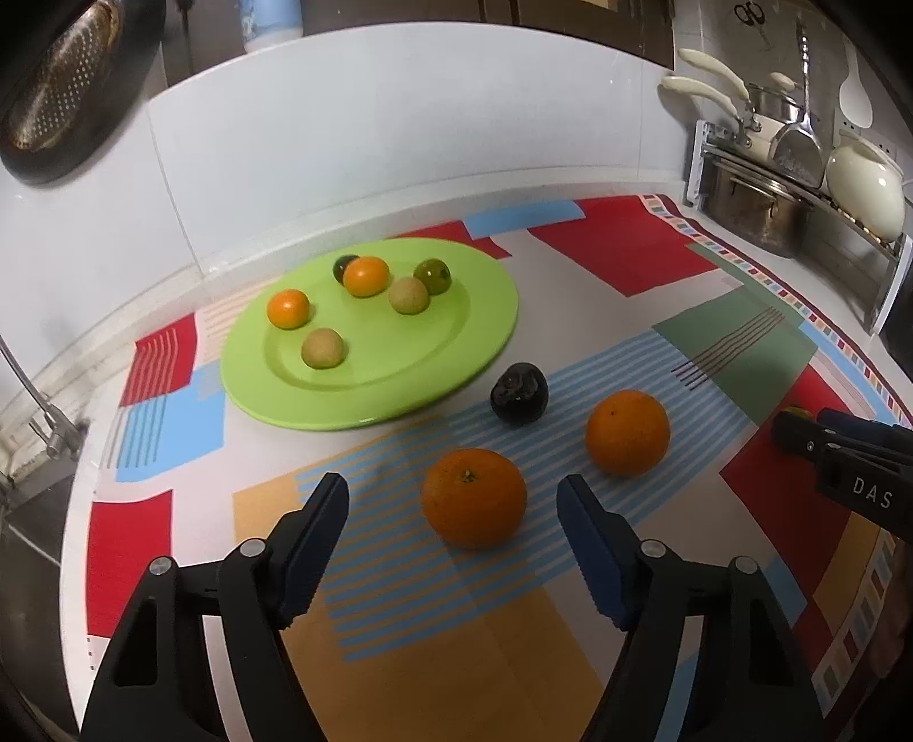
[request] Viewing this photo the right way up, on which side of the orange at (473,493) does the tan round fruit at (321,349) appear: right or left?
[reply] Left.
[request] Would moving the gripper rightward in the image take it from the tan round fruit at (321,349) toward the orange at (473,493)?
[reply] Yes.
